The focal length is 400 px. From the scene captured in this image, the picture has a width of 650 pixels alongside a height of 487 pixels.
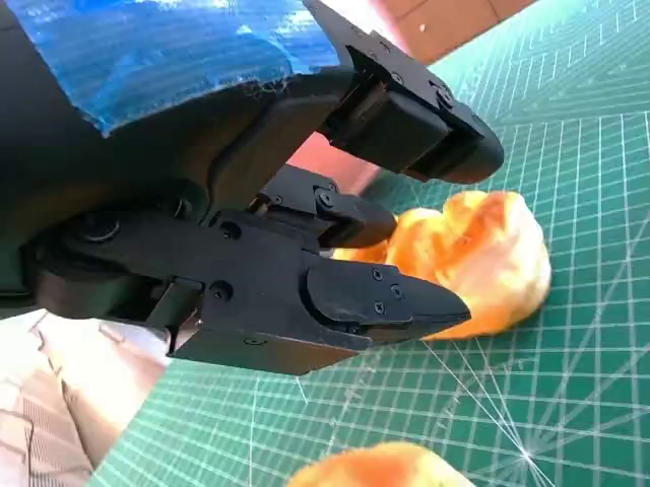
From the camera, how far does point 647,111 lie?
0.646 feet

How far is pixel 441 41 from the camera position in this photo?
180.6cm

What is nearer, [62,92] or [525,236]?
[62,92]

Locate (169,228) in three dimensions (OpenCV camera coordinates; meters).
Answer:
(-0.027, -0.003, 0.068)

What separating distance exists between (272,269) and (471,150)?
7.2 cm

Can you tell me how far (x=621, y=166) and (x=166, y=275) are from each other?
205 millimetres

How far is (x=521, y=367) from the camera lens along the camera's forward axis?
145mm

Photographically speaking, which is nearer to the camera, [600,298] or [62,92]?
[62,92]

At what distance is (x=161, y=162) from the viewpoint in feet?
0.198

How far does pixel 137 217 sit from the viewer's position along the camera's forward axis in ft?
0.215

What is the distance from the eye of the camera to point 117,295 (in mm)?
66

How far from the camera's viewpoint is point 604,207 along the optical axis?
172 millimetres

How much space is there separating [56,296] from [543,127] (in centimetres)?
27.2

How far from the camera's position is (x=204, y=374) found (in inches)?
12.31

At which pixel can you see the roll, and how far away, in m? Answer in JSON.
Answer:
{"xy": [476, 258], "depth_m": 0.146}

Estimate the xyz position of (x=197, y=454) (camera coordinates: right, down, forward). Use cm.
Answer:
(-7.7, 12.8, 24.3)

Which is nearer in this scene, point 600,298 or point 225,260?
point 225,260
